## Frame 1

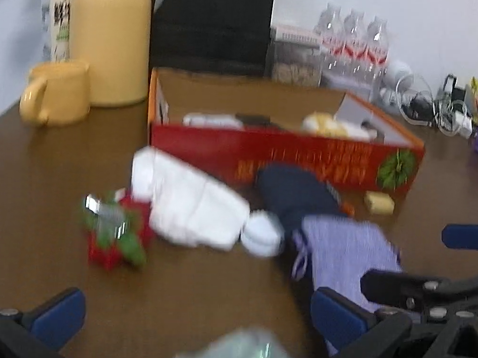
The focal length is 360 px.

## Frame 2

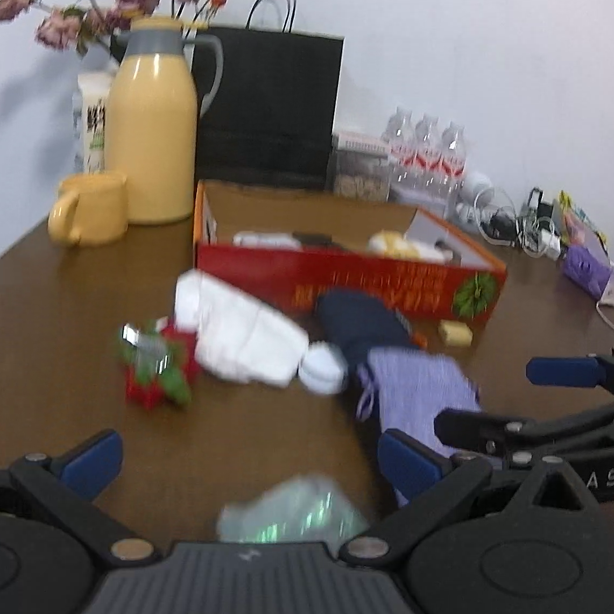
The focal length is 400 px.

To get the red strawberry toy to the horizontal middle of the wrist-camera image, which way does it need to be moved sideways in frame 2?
right
